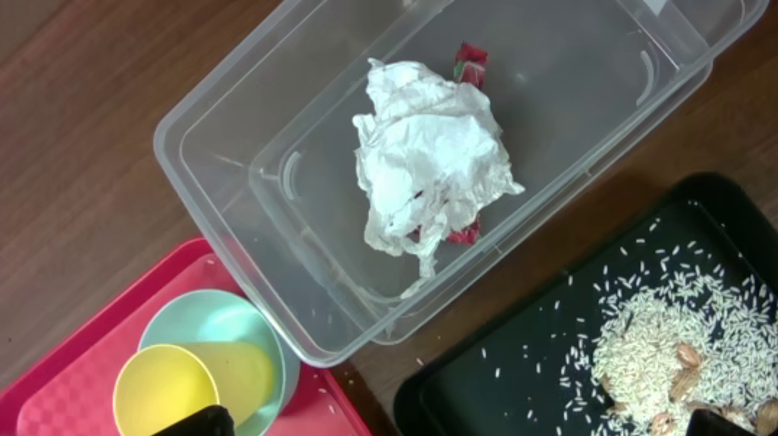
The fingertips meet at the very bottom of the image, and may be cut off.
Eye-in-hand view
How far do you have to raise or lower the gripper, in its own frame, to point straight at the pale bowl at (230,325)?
Down: 5.2 in.
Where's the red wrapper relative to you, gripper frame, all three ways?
Right: 0.3 in, then up: 2.4 in, then forward: 10.9 in.
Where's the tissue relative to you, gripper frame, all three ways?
Left: 0.9 in, then up: 0.0 in, then forward: 9.5 in.
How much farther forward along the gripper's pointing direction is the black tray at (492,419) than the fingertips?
Roughly 7.7 in.
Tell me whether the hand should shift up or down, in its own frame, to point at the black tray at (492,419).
Down.
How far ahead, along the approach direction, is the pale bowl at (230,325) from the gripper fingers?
Roughly 9.6 in.
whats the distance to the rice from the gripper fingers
Roughly 10.8 in.
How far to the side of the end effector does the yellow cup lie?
Left: 7.9 in.
